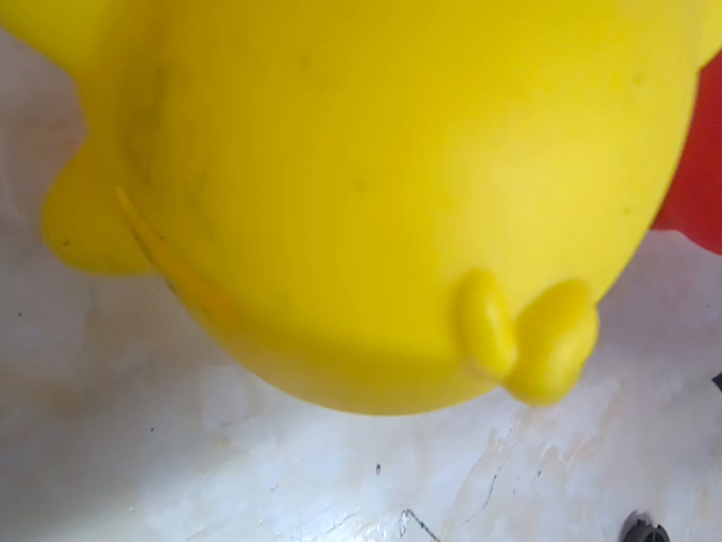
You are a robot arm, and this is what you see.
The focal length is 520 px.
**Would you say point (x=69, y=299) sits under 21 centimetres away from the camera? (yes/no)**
Yes

